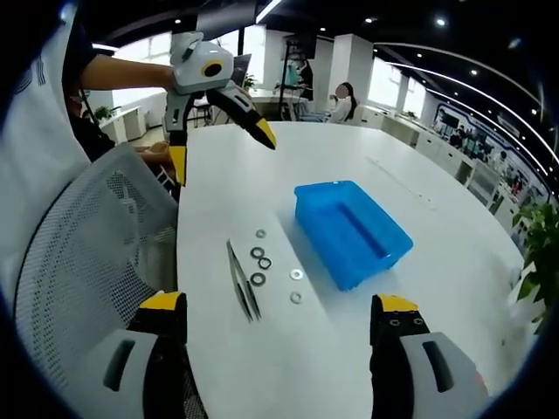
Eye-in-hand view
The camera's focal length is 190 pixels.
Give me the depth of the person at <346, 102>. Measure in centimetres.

Somewhere near 183.2 cm.

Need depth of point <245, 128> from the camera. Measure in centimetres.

Somewhere near 25.0 cm.

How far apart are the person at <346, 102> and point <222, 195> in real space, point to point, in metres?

Straight line: 2.168 m.

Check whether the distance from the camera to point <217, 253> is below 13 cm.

nope

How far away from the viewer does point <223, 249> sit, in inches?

Roughly 9.8 in.

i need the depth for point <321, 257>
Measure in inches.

9.7 in.

